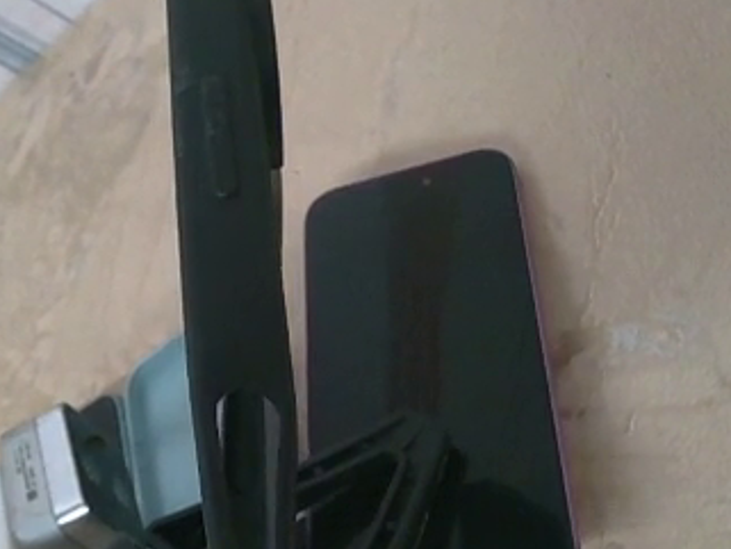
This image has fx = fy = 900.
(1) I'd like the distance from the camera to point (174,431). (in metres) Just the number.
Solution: 0.351
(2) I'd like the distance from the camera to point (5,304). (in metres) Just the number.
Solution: 0.462
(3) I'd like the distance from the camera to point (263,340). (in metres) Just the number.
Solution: 0.082
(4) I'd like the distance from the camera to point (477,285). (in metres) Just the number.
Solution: 0.279
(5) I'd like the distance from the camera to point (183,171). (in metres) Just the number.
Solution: 0.094
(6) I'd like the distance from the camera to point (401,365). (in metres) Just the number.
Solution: 0.280
